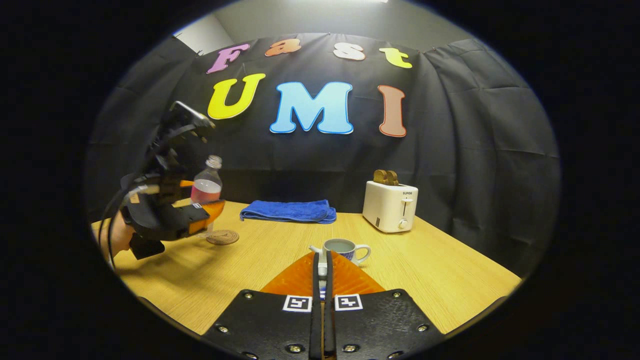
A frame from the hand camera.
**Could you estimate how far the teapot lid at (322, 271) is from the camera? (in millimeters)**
101

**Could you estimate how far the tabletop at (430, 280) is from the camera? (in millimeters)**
190

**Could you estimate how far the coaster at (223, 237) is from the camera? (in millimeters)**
339

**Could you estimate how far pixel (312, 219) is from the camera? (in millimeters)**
542

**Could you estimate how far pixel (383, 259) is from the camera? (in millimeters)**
301

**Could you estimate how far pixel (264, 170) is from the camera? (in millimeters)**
667

